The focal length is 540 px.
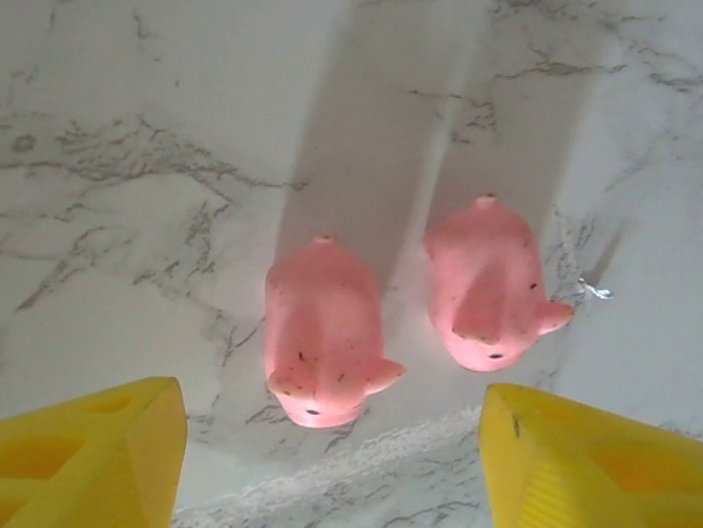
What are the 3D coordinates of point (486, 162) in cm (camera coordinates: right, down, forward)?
(4.1, -3.1, 16.4)

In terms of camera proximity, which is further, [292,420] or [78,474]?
[292,420]

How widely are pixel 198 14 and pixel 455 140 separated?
0.080 meters

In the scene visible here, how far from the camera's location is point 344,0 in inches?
5.88

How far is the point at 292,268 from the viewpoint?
0.129 meters

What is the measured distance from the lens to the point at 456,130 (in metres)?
0.161

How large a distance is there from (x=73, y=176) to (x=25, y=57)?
0.104 feet

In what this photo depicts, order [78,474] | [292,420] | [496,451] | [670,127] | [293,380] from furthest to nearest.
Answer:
[670,127], [292,420], [293,380], [496,451], [78,474]

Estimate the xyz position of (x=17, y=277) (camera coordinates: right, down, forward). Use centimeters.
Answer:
(-8.3, 0.3, 13.1)

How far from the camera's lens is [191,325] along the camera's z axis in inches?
5.63

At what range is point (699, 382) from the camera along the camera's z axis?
18.9cm

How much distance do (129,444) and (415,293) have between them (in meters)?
0.101

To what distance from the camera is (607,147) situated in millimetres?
175

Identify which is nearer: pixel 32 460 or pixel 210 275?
pixel 32 460

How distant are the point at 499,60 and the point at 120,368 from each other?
0.140 m

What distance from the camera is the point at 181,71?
13.9 centimetres

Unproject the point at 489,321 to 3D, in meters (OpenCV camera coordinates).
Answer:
(0.035, 0.014, 0.138)

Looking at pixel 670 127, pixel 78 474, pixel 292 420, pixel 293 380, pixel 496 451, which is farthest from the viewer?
pixel 670 127

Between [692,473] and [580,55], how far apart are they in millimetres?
142

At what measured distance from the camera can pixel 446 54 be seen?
159 millimetres

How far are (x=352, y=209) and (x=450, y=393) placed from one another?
0.062 metres

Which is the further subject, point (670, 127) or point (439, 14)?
point (670, 127)

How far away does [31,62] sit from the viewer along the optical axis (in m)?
0.129
